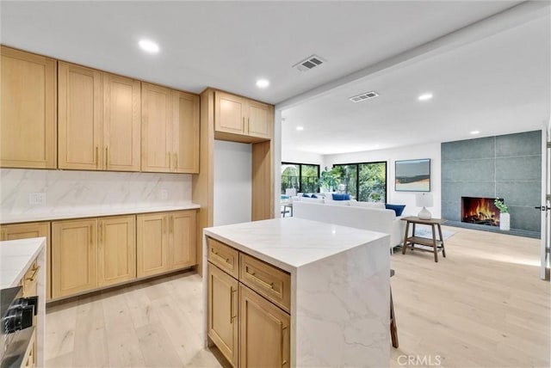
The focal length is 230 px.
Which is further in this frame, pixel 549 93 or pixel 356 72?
pixel 549 93

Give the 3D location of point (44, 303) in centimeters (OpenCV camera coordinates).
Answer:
(-138, 71, 139)

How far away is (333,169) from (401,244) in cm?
565

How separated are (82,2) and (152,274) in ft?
8.83

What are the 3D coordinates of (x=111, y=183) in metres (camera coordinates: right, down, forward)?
(-2.05, -0.01, 2.91)

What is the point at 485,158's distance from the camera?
20.2 feet

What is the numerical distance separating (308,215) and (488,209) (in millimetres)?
5023

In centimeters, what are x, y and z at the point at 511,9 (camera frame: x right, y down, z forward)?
(166, -122, 163)

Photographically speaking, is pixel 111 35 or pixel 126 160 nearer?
pixel 111 35

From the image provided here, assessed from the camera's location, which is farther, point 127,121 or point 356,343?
point 127,121

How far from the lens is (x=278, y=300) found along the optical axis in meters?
1.16

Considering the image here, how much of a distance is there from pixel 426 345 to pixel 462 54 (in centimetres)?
265

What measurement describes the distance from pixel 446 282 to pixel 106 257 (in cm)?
412

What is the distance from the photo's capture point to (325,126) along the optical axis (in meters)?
5.24

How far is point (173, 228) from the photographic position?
9.94 ft

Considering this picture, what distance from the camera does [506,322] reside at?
212 centimetres

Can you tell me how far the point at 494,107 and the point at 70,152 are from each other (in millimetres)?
5947

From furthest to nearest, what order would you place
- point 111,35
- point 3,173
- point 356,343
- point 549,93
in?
1. point 549,93
2. point 3,173
3. point 111,35
4. point 356,343

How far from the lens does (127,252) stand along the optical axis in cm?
269

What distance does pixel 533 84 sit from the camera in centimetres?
285

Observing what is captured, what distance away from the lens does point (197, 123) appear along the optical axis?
10.8ft

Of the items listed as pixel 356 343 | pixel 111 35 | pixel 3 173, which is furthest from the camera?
pixel 3 173

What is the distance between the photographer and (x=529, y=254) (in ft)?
13.4
